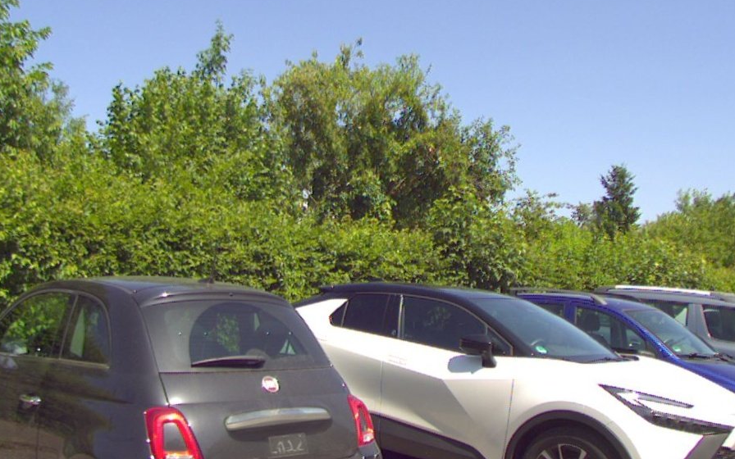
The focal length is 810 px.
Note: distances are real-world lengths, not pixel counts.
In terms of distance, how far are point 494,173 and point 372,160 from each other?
616cm

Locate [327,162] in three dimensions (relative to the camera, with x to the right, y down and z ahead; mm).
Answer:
(-885, -1373, 17772)

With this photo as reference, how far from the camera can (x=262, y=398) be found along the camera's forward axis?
375 cm

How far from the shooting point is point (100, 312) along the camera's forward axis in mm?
4002

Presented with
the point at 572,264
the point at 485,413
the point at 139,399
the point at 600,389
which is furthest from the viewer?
the point at 572,264

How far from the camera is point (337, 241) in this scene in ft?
37.9

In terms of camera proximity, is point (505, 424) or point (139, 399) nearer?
point (139, 399)

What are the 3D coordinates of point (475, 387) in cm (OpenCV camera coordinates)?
(76, 108, 583)

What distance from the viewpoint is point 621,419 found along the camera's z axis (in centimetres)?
521

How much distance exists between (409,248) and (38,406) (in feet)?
29.3

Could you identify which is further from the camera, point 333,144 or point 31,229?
point 333,144

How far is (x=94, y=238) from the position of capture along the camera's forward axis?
8.49 meters

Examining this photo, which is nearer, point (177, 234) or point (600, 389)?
point (600, 389)

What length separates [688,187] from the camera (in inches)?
1280

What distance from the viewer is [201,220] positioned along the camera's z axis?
9.55 m

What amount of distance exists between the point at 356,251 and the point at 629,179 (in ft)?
243

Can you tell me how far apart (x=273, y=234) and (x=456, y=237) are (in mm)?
3901

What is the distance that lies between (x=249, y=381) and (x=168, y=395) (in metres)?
0.42

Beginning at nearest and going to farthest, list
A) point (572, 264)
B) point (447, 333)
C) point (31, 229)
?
1. point (447, 333)
2. point (31, 229)
3. point (572, 264)

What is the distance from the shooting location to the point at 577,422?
539 centimetres

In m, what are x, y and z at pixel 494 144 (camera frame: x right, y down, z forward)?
(3.31, -2.14, 22.59)

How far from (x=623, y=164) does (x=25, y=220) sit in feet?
258

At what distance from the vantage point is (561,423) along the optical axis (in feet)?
18.1
